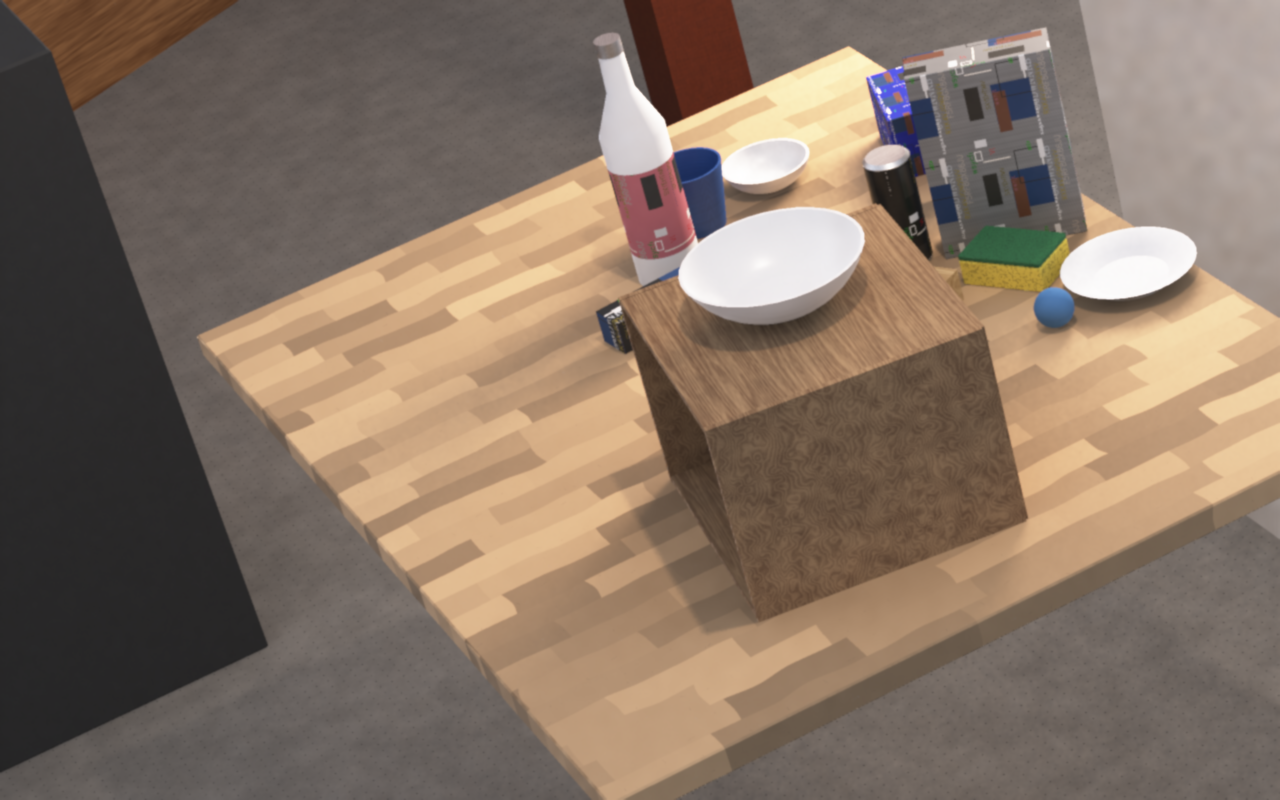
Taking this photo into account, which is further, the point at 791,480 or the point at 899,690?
the point at 899,690

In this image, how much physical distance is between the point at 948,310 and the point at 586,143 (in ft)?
9.49

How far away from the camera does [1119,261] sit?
3904 millimetres

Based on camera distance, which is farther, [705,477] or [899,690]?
[899,690]

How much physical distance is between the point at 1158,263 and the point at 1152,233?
0.04 meters

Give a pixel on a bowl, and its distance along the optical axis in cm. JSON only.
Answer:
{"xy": [766, 165], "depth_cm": 429.0}

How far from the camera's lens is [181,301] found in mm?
6177

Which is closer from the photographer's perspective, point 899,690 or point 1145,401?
point 1145,401

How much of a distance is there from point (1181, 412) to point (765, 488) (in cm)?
47.2

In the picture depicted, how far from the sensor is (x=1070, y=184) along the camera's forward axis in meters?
3.95

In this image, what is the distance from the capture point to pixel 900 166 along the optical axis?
12.937ft

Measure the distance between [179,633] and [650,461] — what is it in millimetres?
1493

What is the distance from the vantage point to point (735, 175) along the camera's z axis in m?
4.27

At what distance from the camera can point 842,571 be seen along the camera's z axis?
11.479 feet

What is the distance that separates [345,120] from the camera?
663.5 cm

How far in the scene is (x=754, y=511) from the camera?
3441mm

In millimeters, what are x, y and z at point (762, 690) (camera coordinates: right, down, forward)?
(115, 272, 3401)

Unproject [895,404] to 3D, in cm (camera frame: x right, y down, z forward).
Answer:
(24.2, 0.4, 343.2)
